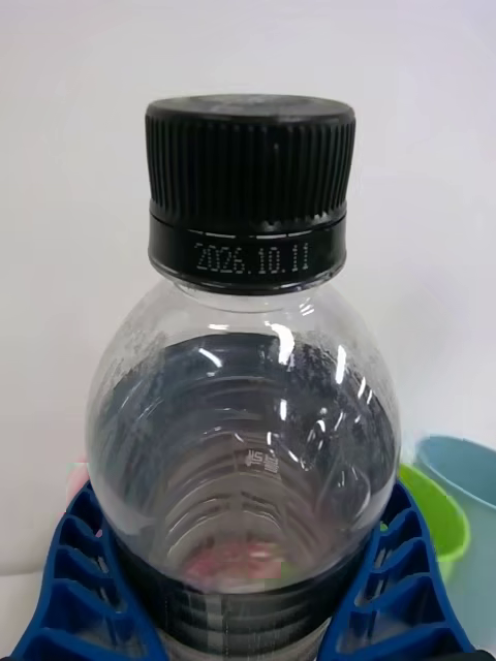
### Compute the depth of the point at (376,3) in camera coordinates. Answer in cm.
around 41.6cm

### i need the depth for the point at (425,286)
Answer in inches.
around 20.9in

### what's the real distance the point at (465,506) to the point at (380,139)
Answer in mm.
around 410mm

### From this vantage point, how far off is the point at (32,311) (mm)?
around 409mm

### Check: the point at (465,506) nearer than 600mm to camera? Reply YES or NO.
YES

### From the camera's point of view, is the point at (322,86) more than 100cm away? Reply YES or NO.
NO

